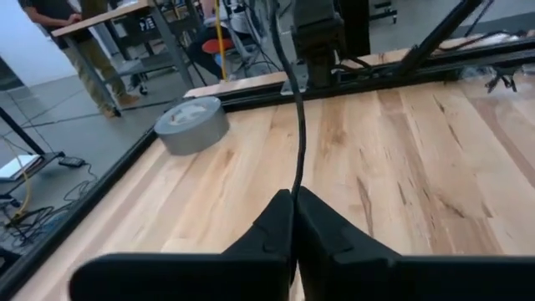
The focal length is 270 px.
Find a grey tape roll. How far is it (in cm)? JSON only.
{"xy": [192, 125], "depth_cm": 47.8}
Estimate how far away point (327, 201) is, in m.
0.324
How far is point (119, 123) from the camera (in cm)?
282.8
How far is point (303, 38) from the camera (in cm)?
46.3
